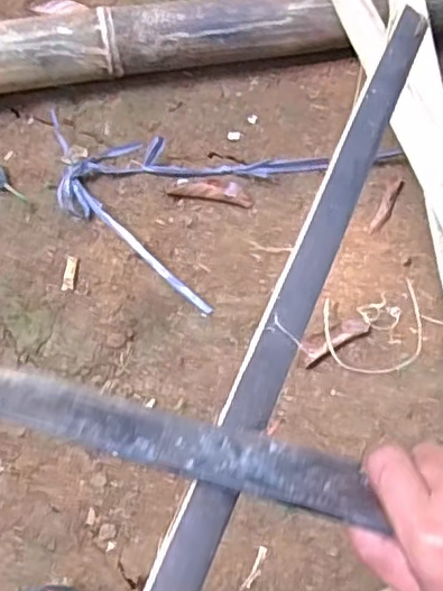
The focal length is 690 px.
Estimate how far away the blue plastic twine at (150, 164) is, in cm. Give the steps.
Endpoints: (50, 115), (329, 162)
Real size ≈ 30.9 cm
Size in the image = √((329 - 50)² + (162 - 115)²) = 283 px
Distance from the camera = focal length × real size / size in the image = 690 × 30.9 / 283 = 75.3 cm
